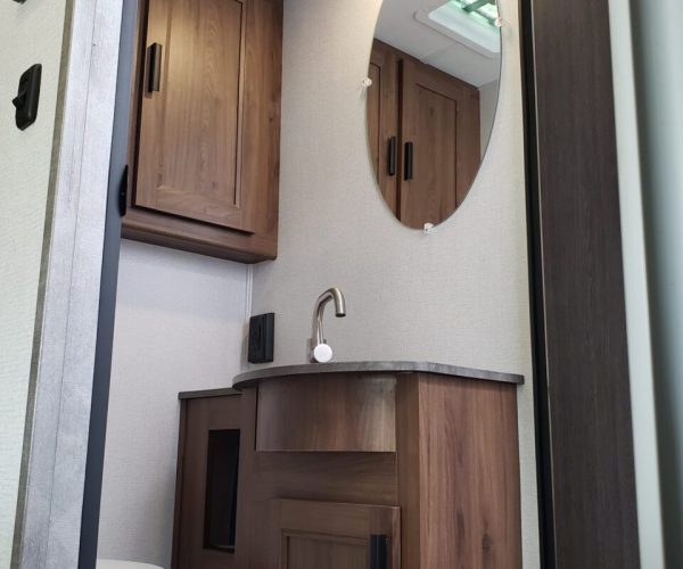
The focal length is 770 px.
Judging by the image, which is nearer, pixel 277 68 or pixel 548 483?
pixel 548 483

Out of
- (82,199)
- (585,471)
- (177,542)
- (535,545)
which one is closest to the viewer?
(82,199)

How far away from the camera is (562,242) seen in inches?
55.2

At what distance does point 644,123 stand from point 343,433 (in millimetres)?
809

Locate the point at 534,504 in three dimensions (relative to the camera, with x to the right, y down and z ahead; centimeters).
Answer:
(42, 48, 168)

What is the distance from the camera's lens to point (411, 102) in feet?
7.24

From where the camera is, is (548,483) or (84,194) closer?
(84,194)

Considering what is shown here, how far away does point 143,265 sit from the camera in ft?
7.95

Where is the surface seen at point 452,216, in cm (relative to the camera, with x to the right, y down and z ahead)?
(29, -18, 201)

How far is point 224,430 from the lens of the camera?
2266 millimetres

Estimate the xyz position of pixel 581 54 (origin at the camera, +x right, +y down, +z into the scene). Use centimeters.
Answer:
(44, -42, 143)

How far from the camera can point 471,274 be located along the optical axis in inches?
76.2

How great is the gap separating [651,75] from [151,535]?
1.92 meters

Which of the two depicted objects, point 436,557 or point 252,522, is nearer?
point 436,557

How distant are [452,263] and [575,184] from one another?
61 cm

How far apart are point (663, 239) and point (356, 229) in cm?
133

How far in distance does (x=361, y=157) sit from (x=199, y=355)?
827 millimetres

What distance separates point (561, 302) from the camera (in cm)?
138

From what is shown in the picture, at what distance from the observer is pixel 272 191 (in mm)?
2613

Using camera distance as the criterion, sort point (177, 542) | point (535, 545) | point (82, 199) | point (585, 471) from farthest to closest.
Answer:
1. point (177, 542)
2. point (535, 545)
3. point (585, 471)
4. point (82, 199)

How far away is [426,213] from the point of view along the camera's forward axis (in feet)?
6.86

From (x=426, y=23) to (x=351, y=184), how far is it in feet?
1.70

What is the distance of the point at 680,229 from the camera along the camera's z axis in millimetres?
1034
